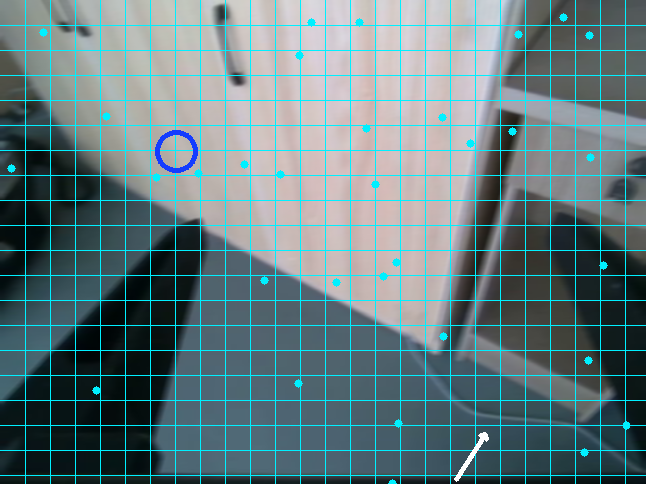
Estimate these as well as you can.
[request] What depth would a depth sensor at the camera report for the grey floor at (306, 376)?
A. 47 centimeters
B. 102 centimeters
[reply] B.
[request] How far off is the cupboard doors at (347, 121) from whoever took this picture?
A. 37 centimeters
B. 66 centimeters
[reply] B.
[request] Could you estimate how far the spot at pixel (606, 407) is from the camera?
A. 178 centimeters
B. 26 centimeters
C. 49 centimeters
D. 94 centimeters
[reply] D.
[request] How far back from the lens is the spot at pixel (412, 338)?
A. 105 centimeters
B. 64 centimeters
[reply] A.
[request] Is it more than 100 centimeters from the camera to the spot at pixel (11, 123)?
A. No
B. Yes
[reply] B.
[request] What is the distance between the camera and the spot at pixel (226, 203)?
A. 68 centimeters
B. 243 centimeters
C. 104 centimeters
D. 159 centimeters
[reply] C.
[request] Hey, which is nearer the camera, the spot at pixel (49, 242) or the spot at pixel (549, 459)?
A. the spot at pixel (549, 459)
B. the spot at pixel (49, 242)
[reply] A.
